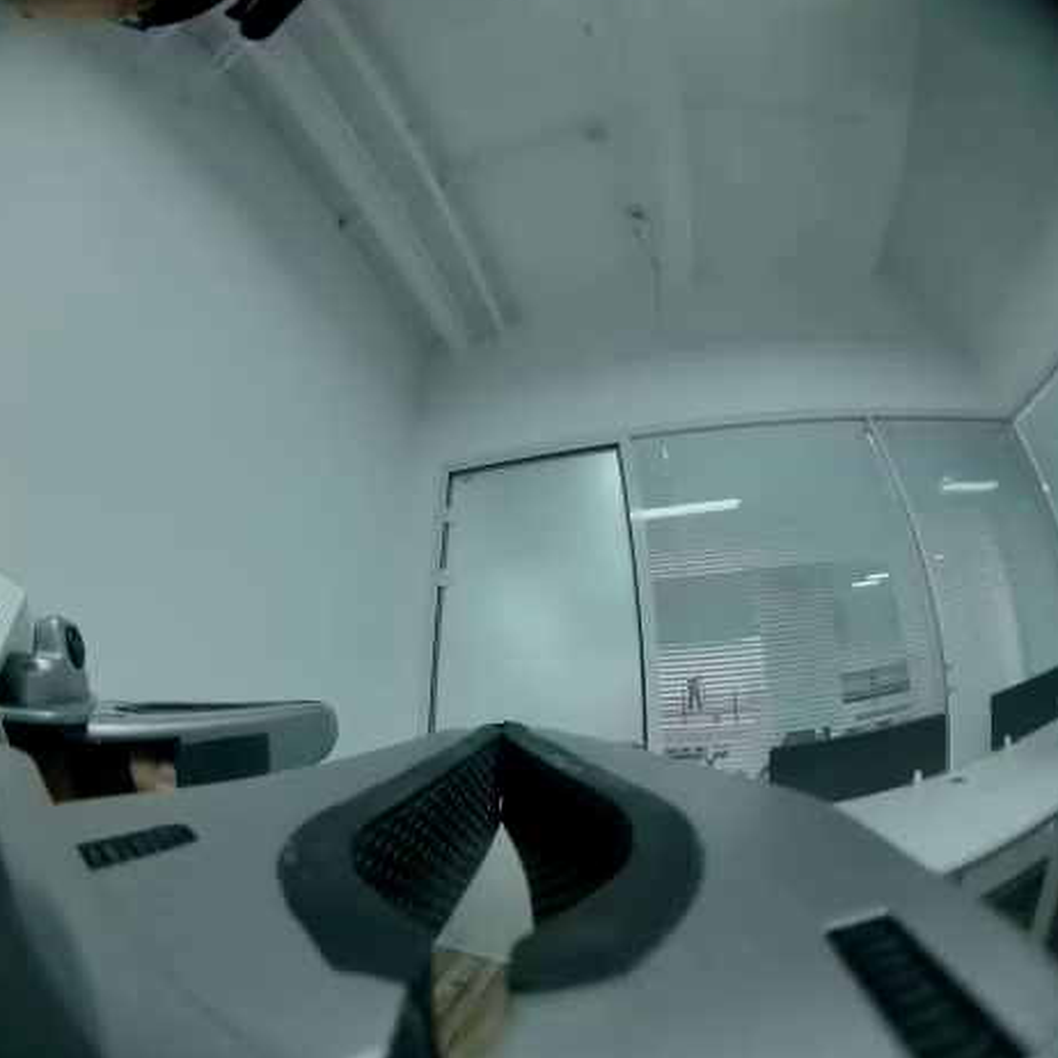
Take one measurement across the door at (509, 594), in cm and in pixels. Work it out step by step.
True size ≈ 87.6 cm
Edges: (438, 594), (637, 594)
Apparent size = 637 − 438 = 199 px
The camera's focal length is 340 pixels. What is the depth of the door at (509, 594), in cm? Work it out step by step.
Depth = focal length × true size / apparent size = 340 × 87.6 / 199 = 149.7 cm
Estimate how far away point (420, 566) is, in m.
1.647
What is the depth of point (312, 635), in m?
1.183
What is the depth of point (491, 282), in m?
1.925
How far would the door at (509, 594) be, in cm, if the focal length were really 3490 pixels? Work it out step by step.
Depth = focal length × true size / apparent size = 3490 × 87.6 / 199 = 1536.3 cm
